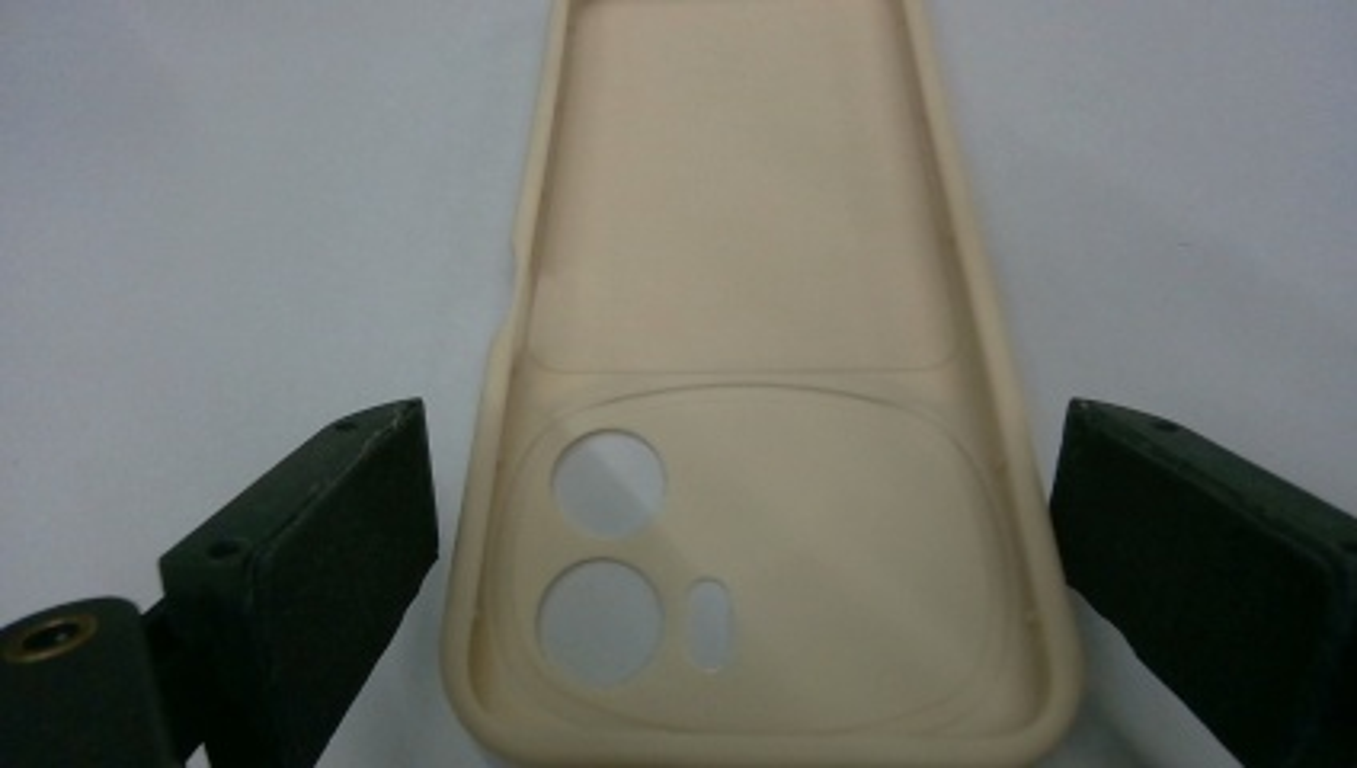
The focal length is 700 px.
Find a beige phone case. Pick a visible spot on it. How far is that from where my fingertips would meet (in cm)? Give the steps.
Where the fingertips would meet: pixel (731, 423), depth ≈ 11.2 cm
Beige phone case: pixel (756, 324), depth ≈ 11.2 cm
Ahead = object depth − fingertip depth = 11.2 − 11.2 = 0.0 cm
Right of the fingertips ≈ 0.4 cm
Down from the fingertips ≈ -1.6 cm
Straight-line distance = √(ahead² + right² + down²) = √(0.0² + 0.4² + (-1.6)²) = 1.6 cm
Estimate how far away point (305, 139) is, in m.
0.156
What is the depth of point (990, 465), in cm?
9.6
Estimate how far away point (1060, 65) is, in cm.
15.1
